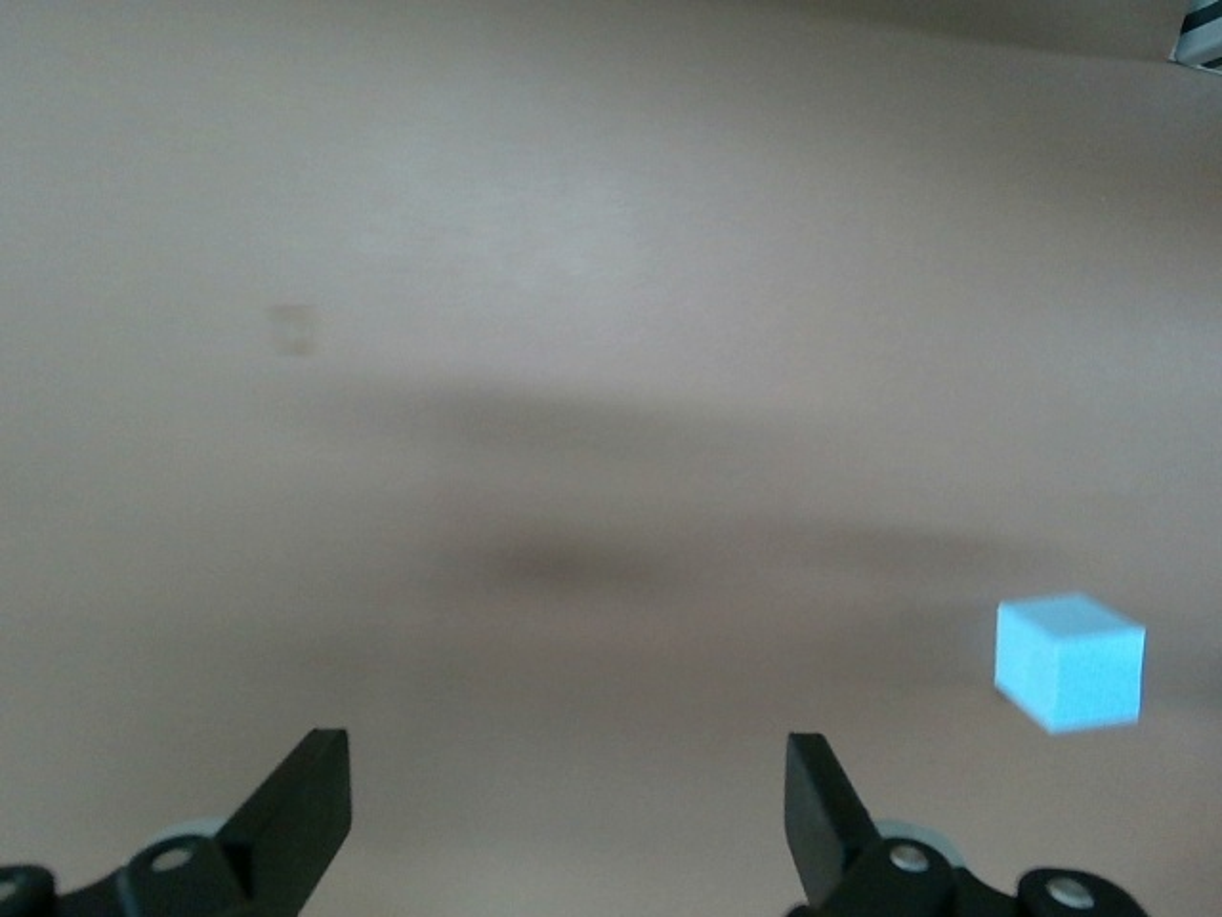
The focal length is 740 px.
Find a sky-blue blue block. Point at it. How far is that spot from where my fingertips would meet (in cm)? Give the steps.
Where the fingertips would meet: at (570, 746), depth ≈ 16.4 cm
Sky-blue blue block: at (1072, 654), depth ≈ 44.9 cm
Forward = object depth - fingertip depth = 44.9 - 16.4 = 28.5 cm
Right of the fingertips ≈ 28.9 cm
Down from the fingertips ≈ 5.2 cm
Total distance = sqrt(forward^2 + right^2 + down^2) = sqrt(28.5^2 + 28.9^2 + 5.2^2) = 40.9 cm
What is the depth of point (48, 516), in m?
0.431
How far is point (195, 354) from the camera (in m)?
0.419
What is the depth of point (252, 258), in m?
0.411
